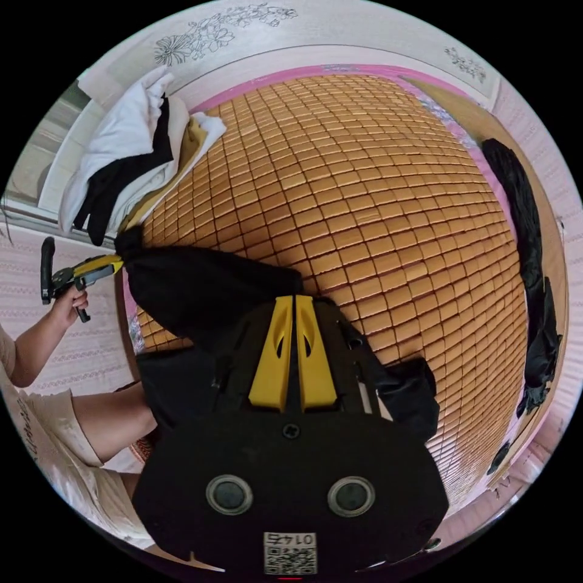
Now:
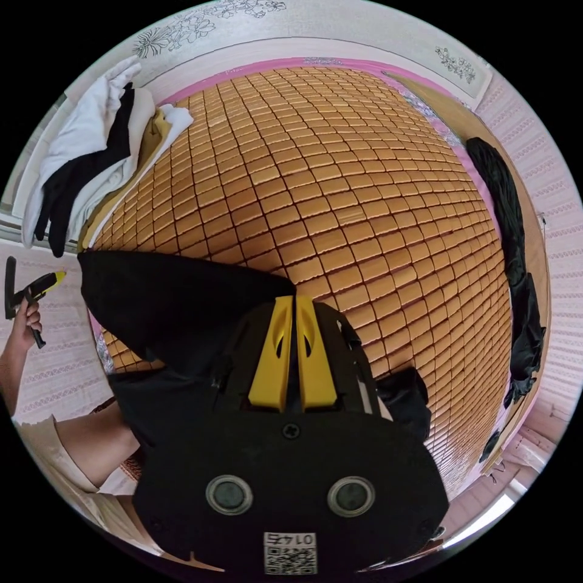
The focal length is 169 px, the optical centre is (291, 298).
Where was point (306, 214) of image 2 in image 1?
[328, 215]
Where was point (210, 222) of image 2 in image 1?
[245, 221]
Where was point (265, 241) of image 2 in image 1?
[292, 237]
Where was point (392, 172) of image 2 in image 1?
[407, 176]
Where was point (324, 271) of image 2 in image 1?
[342, 264]
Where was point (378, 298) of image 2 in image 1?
[390, 289]
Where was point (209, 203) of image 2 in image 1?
[244, 204]
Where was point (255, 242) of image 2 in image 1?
[284, 238]
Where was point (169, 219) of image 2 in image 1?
[208, 217]
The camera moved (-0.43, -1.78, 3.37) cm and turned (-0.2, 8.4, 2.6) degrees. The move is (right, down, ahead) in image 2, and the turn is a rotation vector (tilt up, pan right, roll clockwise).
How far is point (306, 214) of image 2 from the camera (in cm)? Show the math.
Same point in image 1: (328, 215)
Lens distortion: too large to triangulate
Depth ≈ 19.2 cm
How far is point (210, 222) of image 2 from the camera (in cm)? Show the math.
Same point in image 1: (245, 221)
Lens distortion: too large to triangulate
Depth ≈ 19.2 cm
